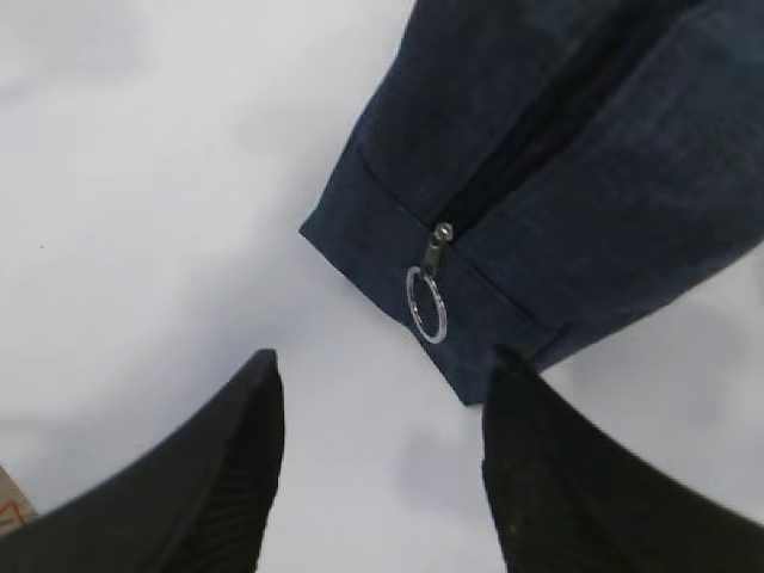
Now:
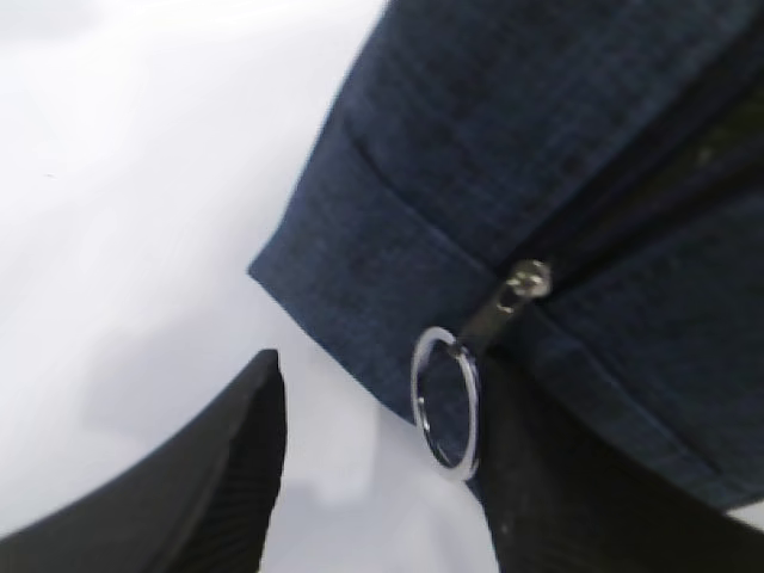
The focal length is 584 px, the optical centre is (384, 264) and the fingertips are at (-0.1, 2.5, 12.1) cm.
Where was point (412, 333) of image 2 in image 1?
[397, 265]
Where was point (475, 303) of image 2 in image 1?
[423, 246]
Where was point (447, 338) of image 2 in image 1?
[418, 270]
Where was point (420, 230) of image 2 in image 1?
[392, 205]
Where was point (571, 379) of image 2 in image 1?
[468, 283]
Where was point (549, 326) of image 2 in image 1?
[455, 256]
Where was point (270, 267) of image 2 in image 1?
[314, 228]
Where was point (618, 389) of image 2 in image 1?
[489, 286]
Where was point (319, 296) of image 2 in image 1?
[344, 242]
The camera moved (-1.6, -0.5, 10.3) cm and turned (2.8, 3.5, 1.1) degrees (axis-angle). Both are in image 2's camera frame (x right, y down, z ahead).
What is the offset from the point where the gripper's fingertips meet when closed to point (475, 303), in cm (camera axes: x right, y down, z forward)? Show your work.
In image 1: (423, 246)
Lens distortion: small
With the camera's turn undone = (423, 246) rotated by (-2.8, -3.5, -1.1) degrees = (387, 274)
Parallax in x = 387 - 475 = -88 px
Pixels from centre = 387 - 384 = 3 px
Depth = (focal length * move right - pixels from centre * move ahead) / parallax = (584 * (-1.6) - 3 * 10.3) / (-88) = (-934.4 - 30.9) / (-88) = -965.3 / (-88) = 11.0 cm
Right of the camera = (x - centre x) * depth / focal length = (475 - 384) * 11.0 / 584 = 1.7 cm
Down from the camera = (y - centre y) * depth / focal length = (303 - 264) * 11.0 / 584 = 0.7 cm
From the fingertips = (right, down, depth) - fingertips = (1.7, 0.7, 11.0) - (-0.1, 2.5, 12.1) = (1.8, -1.8, -1.1) cm
Would the fingertips close on that exact spot? no
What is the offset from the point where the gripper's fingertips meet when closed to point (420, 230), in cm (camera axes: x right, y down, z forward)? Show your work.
In image 1: (392, 205)
Lens distortion: small
With the camera's turn undone = (392, 205) rotated by (-2.8, -3.5, -1.1) degrees = (355, 234)
Parallax in x = 355 - 420 = -65 px
Pixels from centre = 355 - 384 = -29 px
Depth = (focal length * move right - pixels from centre * move ahead) / parallax = (584 * (-1.6) - (-29) * 10.3) / (-65) = (-934.4 - (-298.7)) / (-65) = -635.7 / (-65) = 9.8 cm
Right of the camera = (x - centre x) * depth / focal length = (420 - 384) * 9.8 / 584 = 0.6 cm
Down from the camera = (y - centre y) * depth / focal length = (230 - 264) * 9.8 / 584 = -0.6 cm
From the fingertips = (right, down, depth) - fingertips = (0.6, -0.6, 9.8) - (-0.1, 2.5, 12.1) = (0.7, -3.1, -2.3) cm
Would the fingertips close on that exact spot? no
